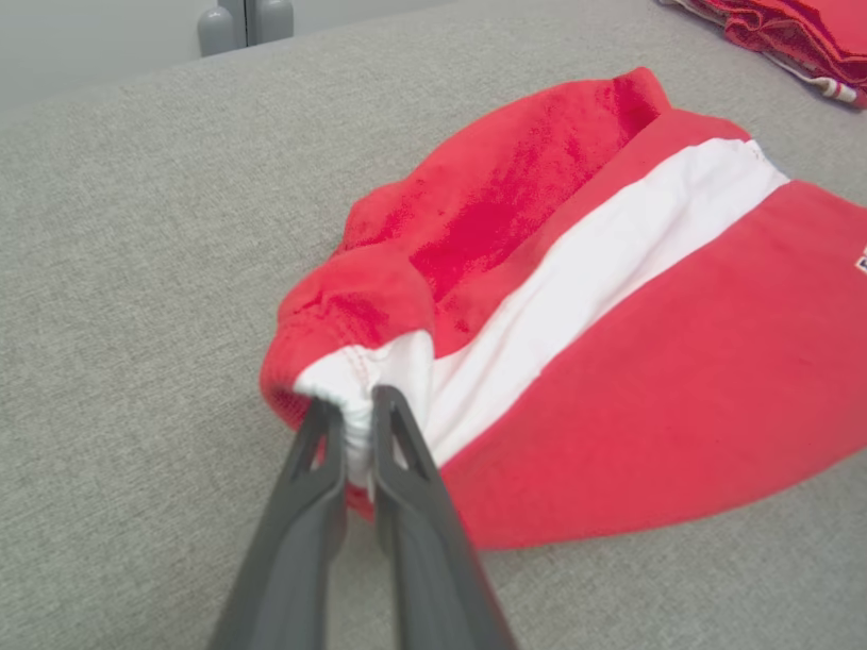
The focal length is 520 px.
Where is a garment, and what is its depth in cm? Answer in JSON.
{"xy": [654, 326], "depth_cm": 17.2}
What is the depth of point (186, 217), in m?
0.222
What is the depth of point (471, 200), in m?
0.206
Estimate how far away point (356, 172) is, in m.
0.244
